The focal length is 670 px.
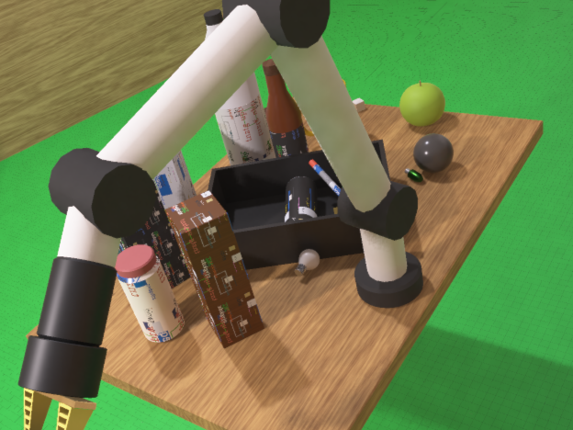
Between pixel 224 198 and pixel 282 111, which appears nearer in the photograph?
pixel 282 111

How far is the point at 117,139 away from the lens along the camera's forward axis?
2.061 ft

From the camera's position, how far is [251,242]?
1.028 metres

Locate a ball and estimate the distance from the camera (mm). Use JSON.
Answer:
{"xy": [432, 152], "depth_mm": 1125}

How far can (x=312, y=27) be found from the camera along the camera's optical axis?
25.35 inches

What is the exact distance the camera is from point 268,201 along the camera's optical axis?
119.9 centimetres

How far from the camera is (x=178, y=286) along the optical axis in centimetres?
106.3

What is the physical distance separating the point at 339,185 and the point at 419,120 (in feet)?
0.686

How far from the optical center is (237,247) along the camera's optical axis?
0.860 metres

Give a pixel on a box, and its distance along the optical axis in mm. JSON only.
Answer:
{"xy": [216, 267], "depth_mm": 860}

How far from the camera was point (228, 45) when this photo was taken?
626 mm

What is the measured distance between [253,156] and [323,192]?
5.94 inches

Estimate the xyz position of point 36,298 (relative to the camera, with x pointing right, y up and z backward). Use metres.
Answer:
(-0.834, -0.277, -2.215)

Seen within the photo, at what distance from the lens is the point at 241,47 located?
0.627 metres

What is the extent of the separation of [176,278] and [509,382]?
0.907 metres

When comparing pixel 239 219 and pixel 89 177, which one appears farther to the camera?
pixel 239 219

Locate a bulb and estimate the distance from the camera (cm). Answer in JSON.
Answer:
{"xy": [307, 261], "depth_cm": 100.9}

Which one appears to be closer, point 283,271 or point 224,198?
point 283,271

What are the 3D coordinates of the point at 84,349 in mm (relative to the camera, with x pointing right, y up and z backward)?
(-178, -119, -588)

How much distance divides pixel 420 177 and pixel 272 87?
0.950 ft
